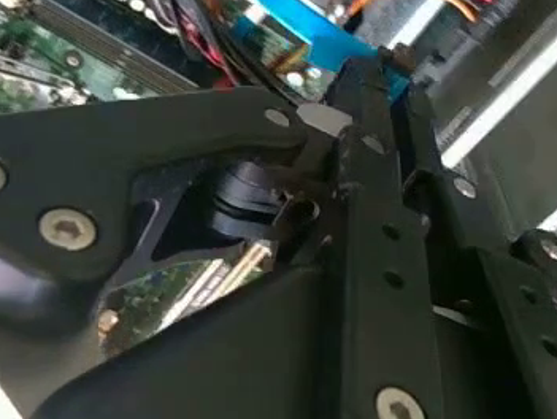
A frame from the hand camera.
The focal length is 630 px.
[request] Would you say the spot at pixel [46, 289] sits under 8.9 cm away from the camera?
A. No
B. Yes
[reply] B.
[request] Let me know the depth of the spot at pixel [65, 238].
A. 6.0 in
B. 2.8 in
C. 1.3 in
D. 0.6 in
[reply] B.
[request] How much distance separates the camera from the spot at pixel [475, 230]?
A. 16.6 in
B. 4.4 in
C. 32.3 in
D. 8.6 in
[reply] B.
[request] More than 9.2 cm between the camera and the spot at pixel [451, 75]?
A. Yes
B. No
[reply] A.
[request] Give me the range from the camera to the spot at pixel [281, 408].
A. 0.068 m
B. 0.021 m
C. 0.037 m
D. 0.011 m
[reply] A.
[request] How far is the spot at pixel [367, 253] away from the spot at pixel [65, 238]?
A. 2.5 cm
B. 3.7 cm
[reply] B.
